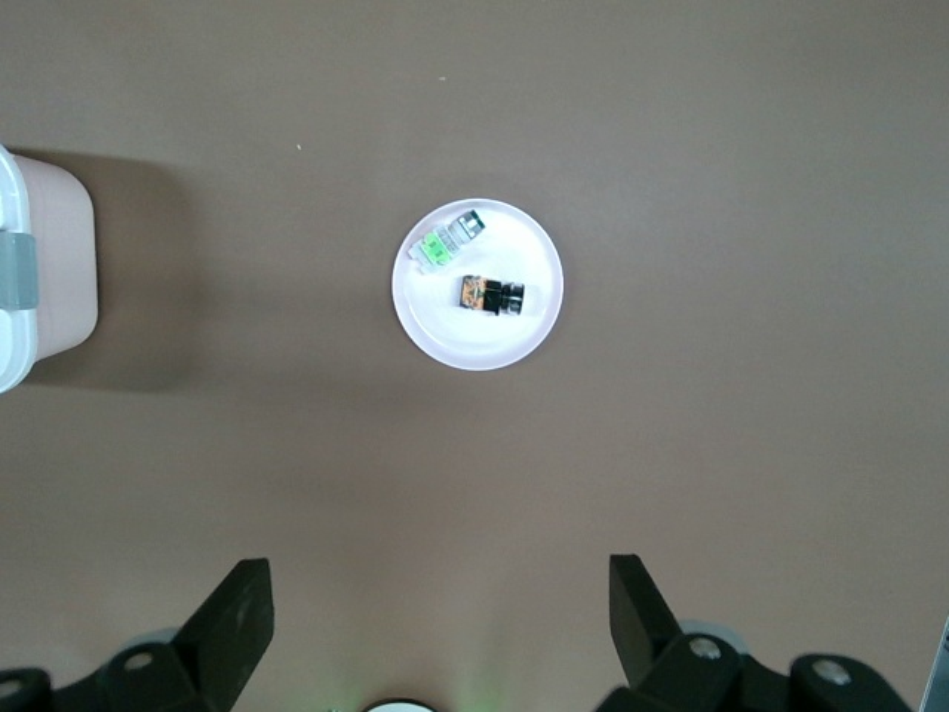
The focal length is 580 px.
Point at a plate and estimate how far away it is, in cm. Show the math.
Pixel: (512, 251)
Opposite edges: (477, 199), (477, 370)
Size in the image = 370 - 199 = 171 px
True size ≈ 18.4 cm
Depth = focal length × true size / size in the image = 580 × 18.4 / 171 = 62.4 cm
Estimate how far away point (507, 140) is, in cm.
60.6
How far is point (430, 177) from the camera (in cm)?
61.3
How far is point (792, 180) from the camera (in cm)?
61.4
